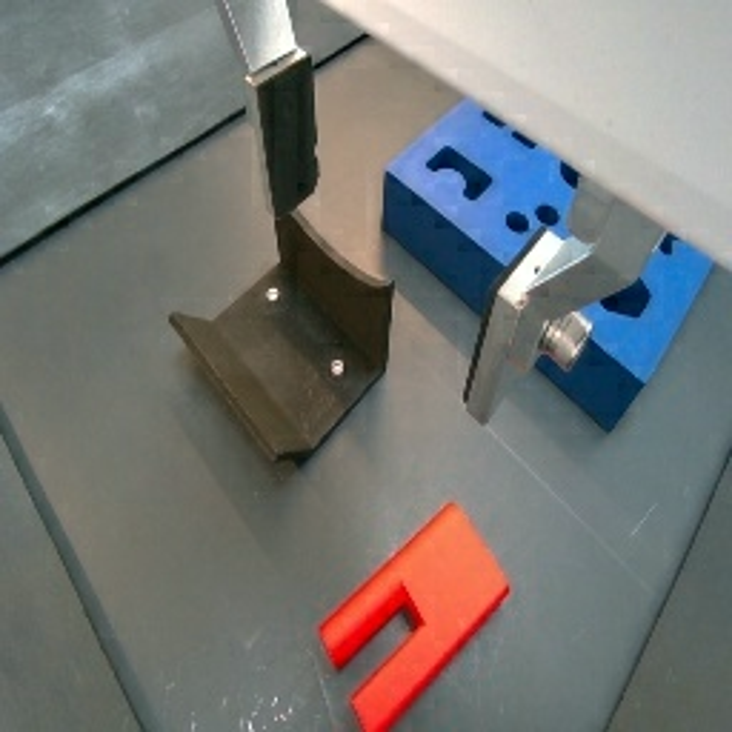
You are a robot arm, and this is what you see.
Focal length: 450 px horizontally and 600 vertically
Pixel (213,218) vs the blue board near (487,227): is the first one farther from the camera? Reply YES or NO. YES
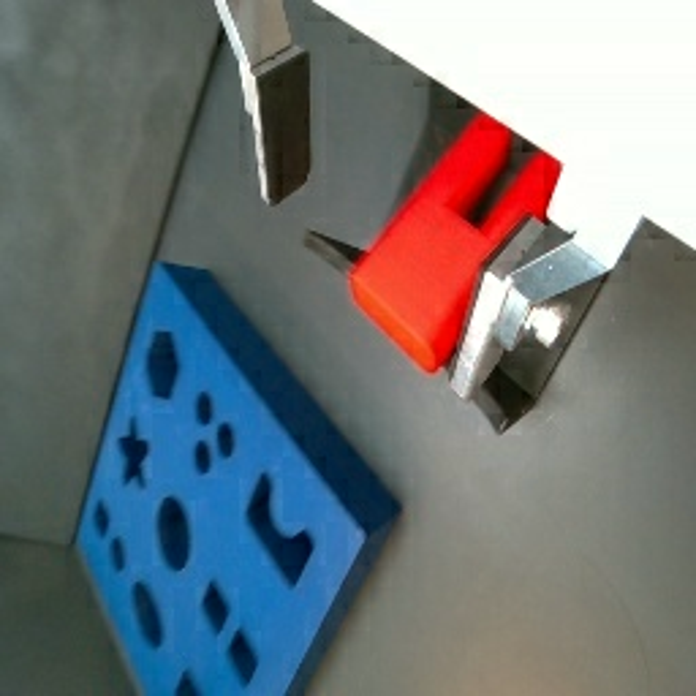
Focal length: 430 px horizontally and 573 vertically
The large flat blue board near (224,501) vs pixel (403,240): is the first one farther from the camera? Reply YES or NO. YES
